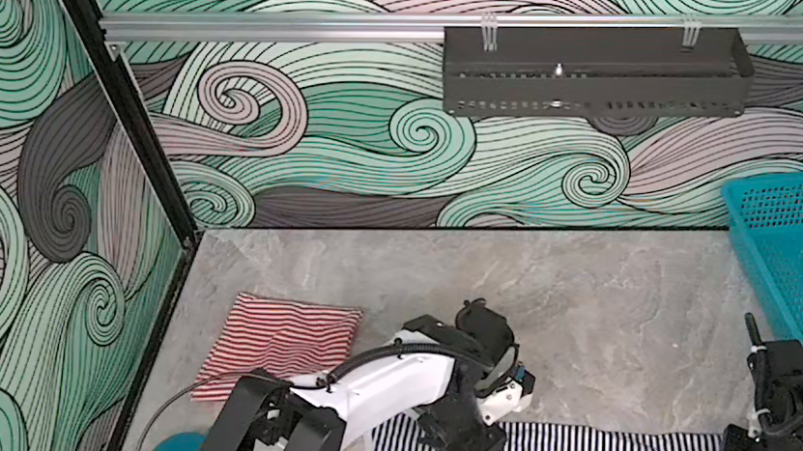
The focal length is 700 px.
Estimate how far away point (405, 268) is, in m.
1.18
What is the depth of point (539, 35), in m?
0.95
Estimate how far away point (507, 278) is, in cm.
116.7
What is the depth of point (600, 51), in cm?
97.3
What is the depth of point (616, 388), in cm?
103.3
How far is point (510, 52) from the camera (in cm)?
97.2
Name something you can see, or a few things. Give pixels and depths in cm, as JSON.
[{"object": "black perforated metal shelf", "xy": [501, 70], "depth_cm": 97.0}]
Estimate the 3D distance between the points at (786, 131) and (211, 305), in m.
0.97
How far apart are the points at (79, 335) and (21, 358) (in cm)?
12.2
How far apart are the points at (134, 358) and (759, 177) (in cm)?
105.6
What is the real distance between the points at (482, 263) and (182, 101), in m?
0.53
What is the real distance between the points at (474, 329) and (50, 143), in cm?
60.3
